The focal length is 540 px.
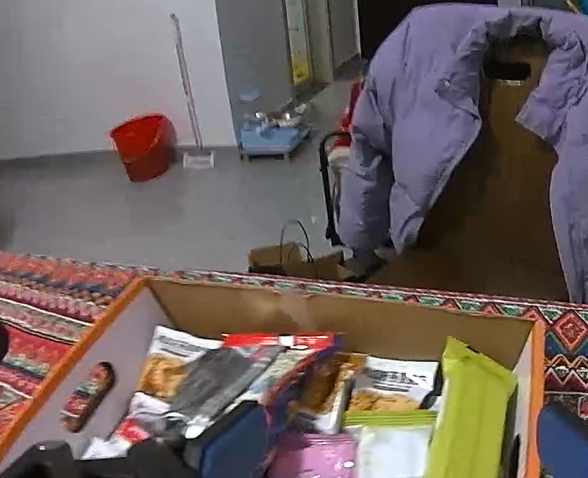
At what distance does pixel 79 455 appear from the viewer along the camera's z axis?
35.4 cm

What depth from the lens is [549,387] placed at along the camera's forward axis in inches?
13.99

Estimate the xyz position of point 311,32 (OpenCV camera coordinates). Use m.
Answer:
(0.079, -1.515, 3.744)

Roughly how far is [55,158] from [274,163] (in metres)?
1.772

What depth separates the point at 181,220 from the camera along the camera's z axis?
94.52 inches

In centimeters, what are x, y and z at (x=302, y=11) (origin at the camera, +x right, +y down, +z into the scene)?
(0.1, -157.3, 350.5)

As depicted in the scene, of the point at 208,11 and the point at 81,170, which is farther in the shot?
the point at 81,170

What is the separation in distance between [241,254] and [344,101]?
5.929 ft

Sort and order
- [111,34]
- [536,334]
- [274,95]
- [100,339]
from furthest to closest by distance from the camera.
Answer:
[274,95]
[111,34]
[100,339]
[536,334]

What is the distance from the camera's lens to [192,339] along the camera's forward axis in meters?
0.432

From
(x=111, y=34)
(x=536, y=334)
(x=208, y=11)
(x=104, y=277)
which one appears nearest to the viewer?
(x=536, y=334)

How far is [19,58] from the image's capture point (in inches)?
120.27

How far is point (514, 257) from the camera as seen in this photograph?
1.022 m

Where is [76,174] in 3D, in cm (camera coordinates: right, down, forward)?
(-137.7, -41.8, 316.6)

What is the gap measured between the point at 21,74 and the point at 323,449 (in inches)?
140.94

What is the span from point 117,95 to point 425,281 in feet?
8.084

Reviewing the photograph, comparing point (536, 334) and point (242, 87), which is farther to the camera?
point (242, 87)

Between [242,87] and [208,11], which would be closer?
[208,11]

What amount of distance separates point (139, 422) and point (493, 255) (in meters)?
0.864

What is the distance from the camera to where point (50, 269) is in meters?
0.640

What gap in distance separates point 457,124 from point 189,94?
210.9 centimetres

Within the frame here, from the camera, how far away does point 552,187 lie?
2.869ft

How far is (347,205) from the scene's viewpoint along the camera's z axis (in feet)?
4.168
